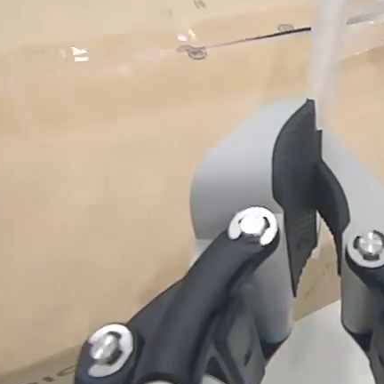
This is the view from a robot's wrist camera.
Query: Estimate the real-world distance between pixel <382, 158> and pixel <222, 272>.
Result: Approx. 6.7 in.
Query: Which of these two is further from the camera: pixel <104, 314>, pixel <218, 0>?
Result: Pixel <218, 0>.
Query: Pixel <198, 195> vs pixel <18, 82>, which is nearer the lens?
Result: Pixel <198, 195>.
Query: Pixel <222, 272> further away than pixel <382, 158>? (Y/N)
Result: N.
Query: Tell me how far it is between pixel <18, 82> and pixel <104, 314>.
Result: Approx. 4.8 in.
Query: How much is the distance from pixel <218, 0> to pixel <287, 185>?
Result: Approx. 8.3 in.
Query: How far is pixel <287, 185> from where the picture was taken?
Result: Approx. 4.1 in.
